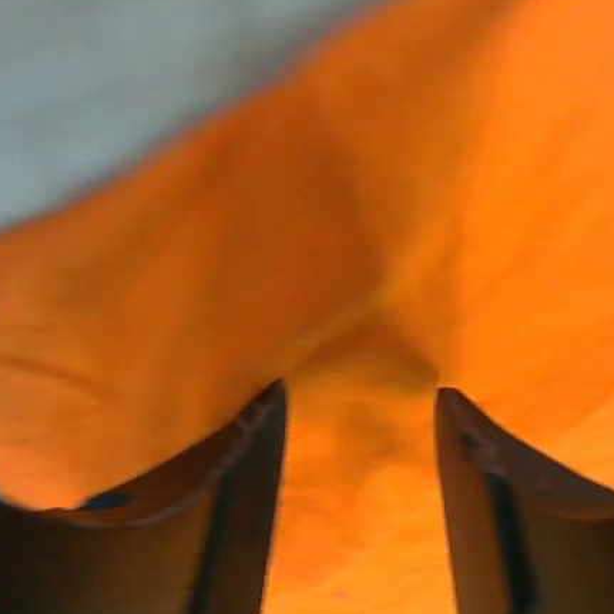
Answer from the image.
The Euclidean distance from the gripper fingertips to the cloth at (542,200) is 7 centimeters.
